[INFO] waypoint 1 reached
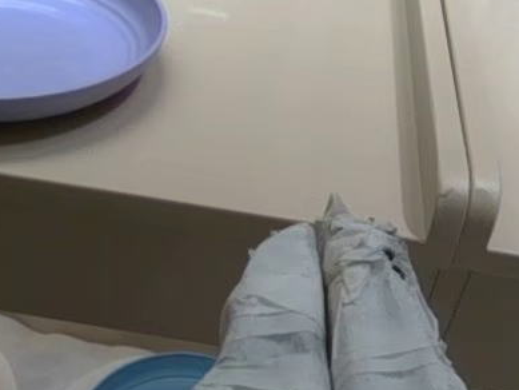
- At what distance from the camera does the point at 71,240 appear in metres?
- About 0.431 meters from the camera.
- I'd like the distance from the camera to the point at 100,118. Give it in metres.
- 0.463 meters, roughly.
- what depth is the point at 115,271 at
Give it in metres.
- Looks like 0.440 meters.
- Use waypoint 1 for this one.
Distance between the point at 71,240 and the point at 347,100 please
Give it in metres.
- That's roughly 0.186 meters.
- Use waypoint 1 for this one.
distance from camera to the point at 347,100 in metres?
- Its depth is about 0.516 meters.
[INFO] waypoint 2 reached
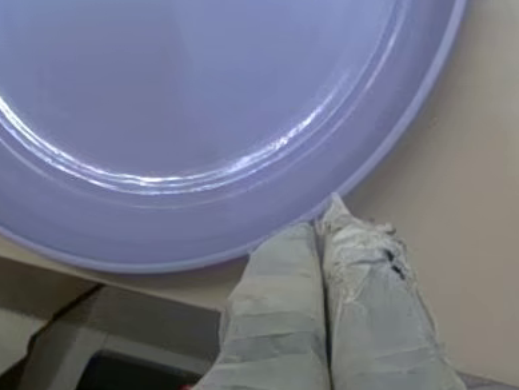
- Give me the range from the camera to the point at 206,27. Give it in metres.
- Roughly 0.279 meters.
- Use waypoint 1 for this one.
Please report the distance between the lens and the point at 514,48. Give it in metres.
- It's 0.600 meters away.
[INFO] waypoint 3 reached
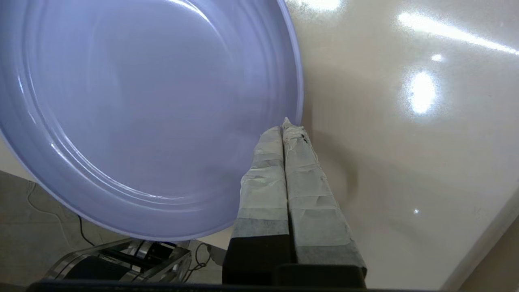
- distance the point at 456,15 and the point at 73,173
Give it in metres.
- Estimated: 0.288 meters.
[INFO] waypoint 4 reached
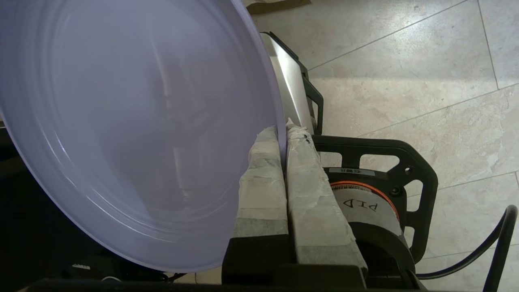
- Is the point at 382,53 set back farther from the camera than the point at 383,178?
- yes
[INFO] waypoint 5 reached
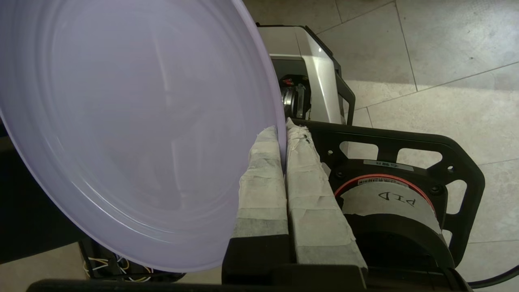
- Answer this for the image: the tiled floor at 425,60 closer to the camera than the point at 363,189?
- no
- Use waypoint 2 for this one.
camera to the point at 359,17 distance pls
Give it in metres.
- 0.264 meters from the camera.
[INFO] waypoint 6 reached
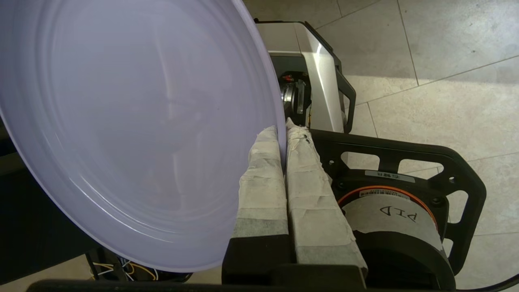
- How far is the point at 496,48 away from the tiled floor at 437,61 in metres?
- roughly 0.159 meters
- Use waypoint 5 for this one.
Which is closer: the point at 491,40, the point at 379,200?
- The point at 379,200.
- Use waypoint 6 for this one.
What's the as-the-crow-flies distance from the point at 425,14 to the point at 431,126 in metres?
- Approximately 0.392 meters.
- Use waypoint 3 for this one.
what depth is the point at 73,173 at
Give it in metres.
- 0.210 meters or so.
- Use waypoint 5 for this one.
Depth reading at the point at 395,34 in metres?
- Estimated at 0.913 meters.
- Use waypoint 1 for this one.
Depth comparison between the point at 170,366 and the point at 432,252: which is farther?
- It's the point at 170,366.
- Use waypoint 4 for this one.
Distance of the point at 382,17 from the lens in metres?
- That's 0.920 meters.
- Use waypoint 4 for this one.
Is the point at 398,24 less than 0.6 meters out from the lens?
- no
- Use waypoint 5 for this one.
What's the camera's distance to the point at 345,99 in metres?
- It's 0.841 meters away.
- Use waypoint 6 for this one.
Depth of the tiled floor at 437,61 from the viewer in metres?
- It's about 0.893 meters away.
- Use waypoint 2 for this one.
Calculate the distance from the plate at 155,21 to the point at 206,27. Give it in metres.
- 0.017 meters
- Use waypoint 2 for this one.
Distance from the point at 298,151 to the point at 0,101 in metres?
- roughly 0.106 meters
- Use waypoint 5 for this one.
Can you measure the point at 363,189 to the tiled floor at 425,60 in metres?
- It's about 0.932 meters.
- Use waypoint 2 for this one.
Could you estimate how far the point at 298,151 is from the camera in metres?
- I'd estimate 0.269 meters.
